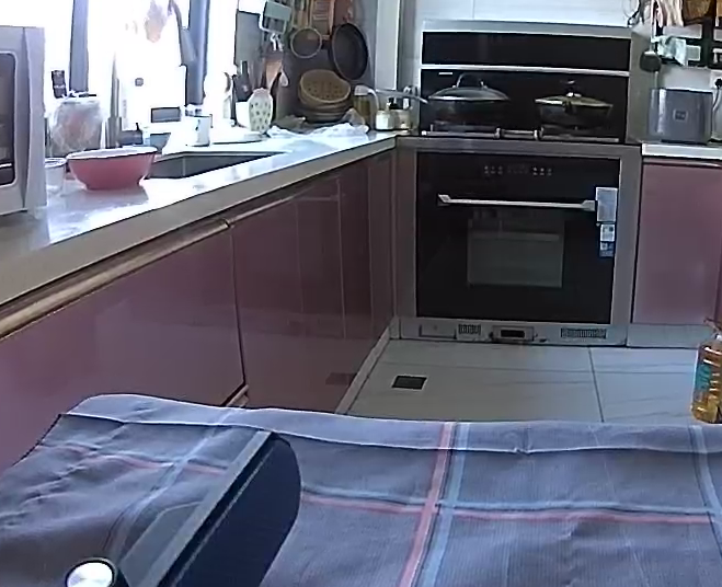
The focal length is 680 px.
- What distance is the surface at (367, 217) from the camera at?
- Estimated at 229.8 centimetres.
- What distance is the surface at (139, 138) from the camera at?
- Estimated at 160.7 centimetres.
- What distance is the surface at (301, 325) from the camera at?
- Estimated at 162.2 centimetres.
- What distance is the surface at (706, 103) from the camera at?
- Estimated at 227.7 centimetres.
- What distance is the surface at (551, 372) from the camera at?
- Estimated at 230.5 centimetres.
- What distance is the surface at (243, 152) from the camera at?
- Estimated at 181.9 centimetres.
